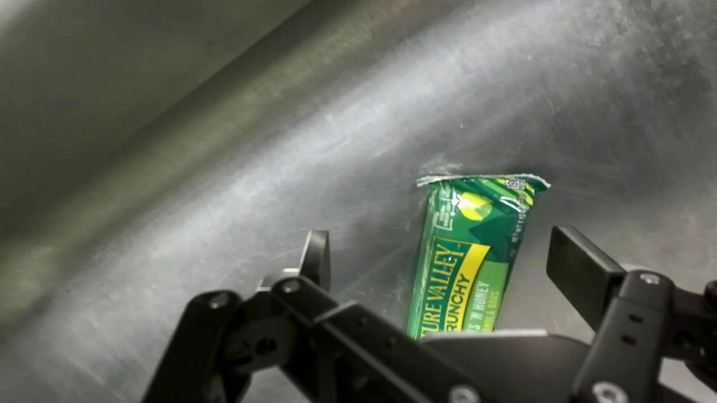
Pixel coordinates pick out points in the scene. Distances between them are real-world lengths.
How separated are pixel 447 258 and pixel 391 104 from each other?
0.08 m

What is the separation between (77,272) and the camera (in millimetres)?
217

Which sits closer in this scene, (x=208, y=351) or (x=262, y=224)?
(x=208, y=351)

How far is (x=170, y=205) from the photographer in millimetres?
208

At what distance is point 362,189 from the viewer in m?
0.20

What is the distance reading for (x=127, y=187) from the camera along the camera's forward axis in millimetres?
198

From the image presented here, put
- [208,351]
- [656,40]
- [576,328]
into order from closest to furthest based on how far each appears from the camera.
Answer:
1. [208,351]
2. [656,40]
3. [576,328]

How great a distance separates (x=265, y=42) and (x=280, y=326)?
12.6 centimetres

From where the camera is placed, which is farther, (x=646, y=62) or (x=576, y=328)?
(x=576, y=328)

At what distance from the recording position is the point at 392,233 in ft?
0.68

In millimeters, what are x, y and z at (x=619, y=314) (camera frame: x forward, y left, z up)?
(91, -57, -26)

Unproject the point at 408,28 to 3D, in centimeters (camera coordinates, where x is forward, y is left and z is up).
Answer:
(18.1, -2.0, 7.4)

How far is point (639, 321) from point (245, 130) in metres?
0.17

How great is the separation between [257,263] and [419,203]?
91 mm

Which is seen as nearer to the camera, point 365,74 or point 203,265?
point 365,74

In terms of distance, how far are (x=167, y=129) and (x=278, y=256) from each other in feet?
0.27

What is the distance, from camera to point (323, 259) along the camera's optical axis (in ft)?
0.44

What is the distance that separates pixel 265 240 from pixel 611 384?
170 mm

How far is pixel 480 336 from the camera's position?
93mm

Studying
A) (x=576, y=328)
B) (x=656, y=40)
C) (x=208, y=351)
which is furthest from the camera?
(x=576, y=328)

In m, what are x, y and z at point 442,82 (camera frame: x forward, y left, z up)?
(0.188, -0.037, 0.053)

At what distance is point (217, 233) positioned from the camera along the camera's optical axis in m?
0.21

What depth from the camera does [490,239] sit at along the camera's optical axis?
182mm
